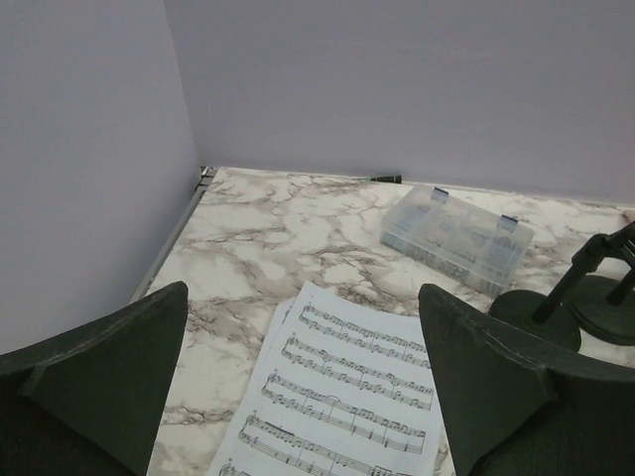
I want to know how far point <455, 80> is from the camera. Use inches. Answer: Estimated at 24.7 in.
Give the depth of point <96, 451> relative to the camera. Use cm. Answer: Estimated at 8.8 cm.
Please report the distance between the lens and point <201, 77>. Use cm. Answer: It's 67.3 cm away.
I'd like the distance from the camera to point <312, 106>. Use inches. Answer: Its depth is about 27.0 in.
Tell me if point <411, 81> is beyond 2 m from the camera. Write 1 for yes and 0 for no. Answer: 0
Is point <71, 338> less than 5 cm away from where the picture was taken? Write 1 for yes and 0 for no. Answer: 0
